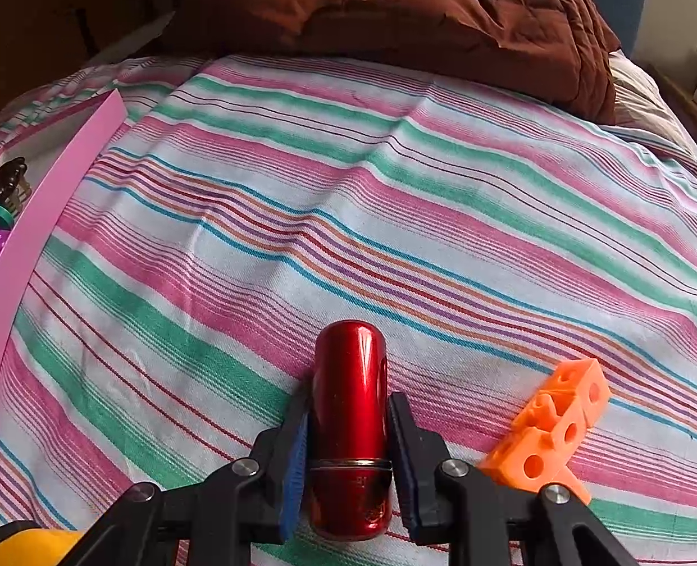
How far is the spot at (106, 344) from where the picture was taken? Roughly 0.122 m
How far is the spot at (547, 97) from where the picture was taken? Roughly 0.253 m
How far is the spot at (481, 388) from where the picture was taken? Roughly 0.120 m
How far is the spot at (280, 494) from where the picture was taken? Roughly 0.067 m
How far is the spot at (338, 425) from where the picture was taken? Roughly 0.096 m
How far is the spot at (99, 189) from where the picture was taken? Roughly 0.175 m
